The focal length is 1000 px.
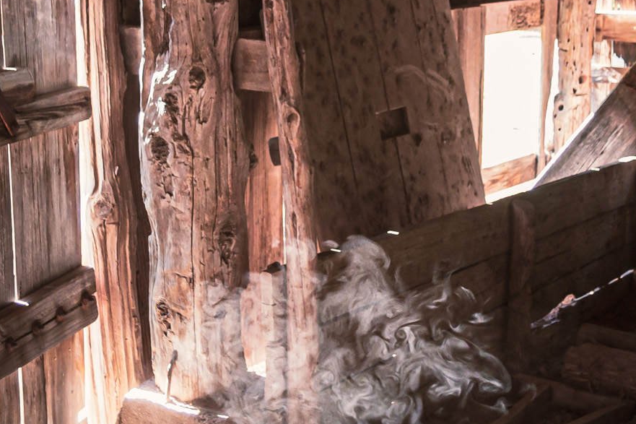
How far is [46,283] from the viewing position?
5128 mm

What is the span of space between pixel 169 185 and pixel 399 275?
1.14 metres

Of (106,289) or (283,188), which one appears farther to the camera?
(106,289)

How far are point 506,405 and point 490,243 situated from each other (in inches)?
32.5

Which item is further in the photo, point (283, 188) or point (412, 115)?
point (412, 115)

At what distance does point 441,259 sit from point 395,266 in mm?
416

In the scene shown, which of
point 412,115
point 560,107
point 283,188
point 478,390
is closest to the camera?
point 283,188

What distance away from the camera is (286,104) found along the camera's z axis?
415 centimetres

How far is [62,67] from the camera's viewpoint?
498cm

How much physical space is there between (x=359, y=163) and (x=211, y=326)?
141cm

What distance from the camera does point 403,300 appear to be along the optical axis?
4.58 m

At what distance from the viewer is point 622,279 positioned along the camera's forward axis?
646 cm

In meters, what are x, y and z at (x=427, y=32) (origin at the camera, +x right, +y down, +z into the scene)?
(0.70, -1.14, 6.32)

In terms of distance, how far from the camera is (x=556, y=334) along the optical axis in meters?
5.76

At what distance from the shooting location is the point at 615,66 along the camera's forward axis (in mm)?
7599

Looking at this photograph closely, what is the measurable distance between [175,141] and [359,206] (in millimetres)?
1338

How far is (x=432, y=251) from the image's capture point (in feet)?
15.6

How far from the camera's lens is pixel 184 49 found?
458 cm

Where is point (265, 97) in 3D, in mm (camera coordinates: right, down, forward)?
(-292, -638, 5574)

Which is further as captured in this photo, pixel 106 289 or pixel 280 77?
pixel 106 289

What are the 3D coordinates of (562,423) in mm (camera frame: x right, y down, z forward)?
(1192, 1023, 4922)

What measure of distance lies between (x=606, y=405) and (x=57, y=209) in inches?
114

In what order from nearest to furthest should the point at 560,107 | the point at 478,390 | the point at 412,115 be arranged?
1. the point at 478,390
2. the point at 412,115
3. the point at 560,107
